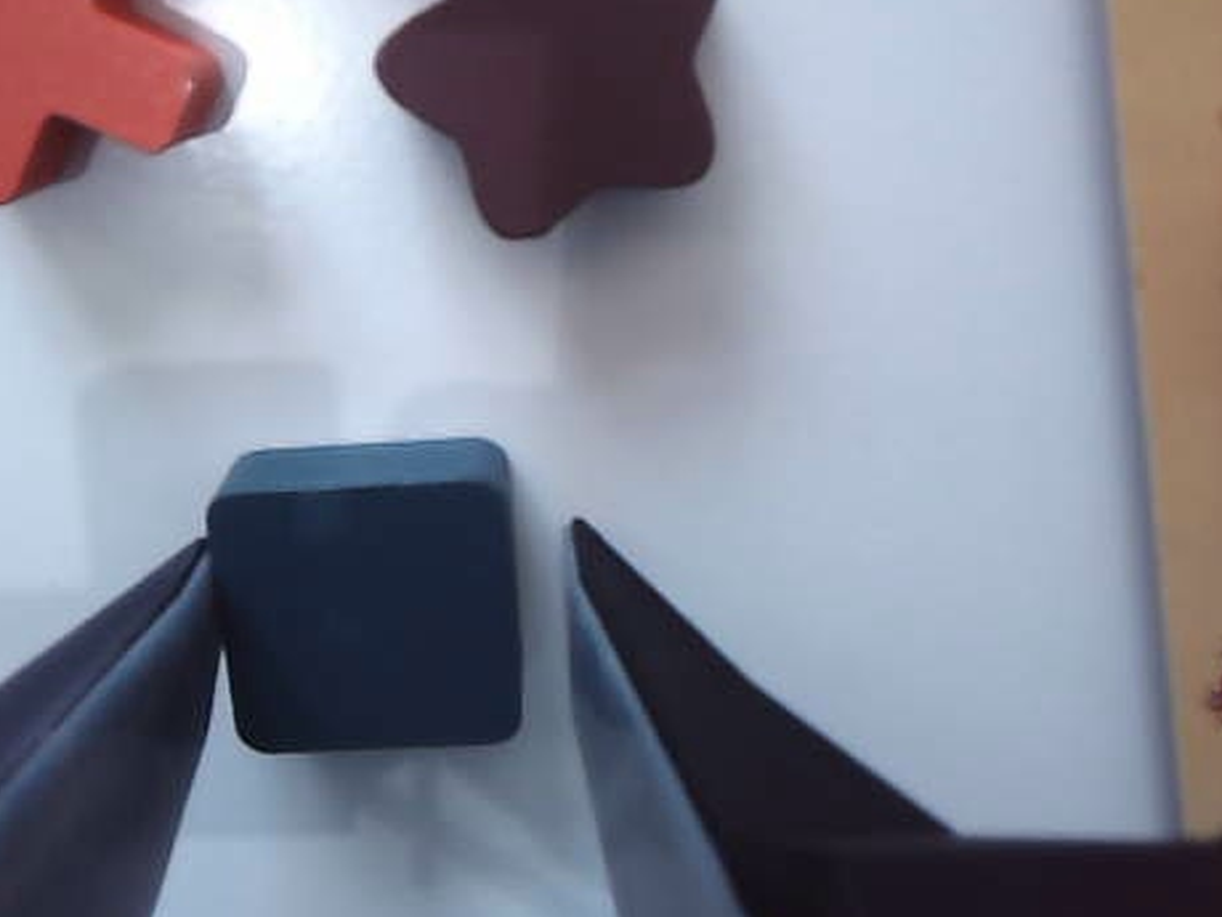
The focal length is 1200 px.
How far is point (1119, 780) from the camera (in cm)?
15.1
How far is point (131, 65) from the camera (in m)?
0.12
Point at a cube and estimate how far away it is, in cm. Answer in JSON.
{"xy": [370, 596], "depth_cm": 13.4}
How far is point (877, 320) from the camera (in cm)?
13.7
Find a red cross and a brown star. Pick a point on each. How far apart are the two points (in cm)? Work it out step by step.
Red cross: pixel (35, 14), depth ≈ 12.0 cm
Brown star: pixel (559, 46), depth ≈ 11.8 cm
Difference across the image ≈ 5.2 cm
Depth difference = 12.0 − 11.8 = 0.2 cm
Distance = √(difference across the image² + depth difference²) = √(5.2² + 0.2²) = 5.2 cm
